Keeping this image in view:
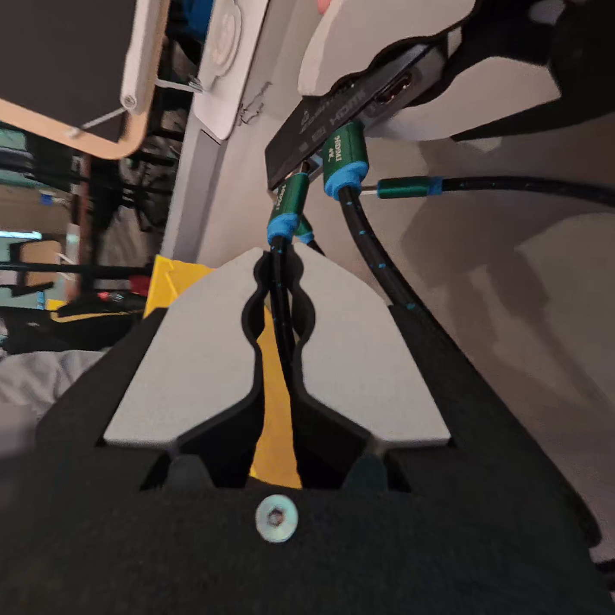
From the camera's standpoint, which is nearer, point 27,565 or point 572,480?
point 27,565

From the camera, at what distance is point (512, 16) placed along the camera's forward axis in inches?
4.46

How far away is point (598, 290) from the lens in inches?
6.61

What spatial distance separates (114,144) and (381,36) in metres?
0.375

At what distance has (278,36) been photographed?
0.349m

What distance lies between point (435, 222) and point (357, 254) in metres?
0.069

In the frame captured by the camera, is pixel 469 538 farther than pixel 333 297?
No

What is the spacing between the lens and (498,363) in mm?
203

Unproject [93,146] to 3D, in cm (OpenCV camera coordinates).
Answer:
(-25.0, -19.0, 37.1)

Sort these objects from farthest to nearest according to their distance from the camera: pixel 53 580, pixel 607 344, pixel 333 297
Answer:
1. pixel 607 344
2. pixel 333 297
3. pixel 53 580

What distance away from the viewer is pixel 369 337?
0.286ft

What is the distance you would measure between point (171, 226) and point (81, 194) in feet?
5.930

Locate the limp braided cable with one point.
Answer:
(281, 303)

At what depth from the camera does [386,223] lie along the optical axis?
255 millimetres

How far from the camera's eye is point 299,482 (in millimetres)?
232

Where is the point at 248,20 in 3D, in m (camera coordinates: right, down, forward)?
(-0.072, -0.353, 0.388)

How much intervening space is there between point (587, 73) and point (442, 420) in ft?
0.376

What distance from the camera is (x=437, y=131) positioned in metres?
0.143
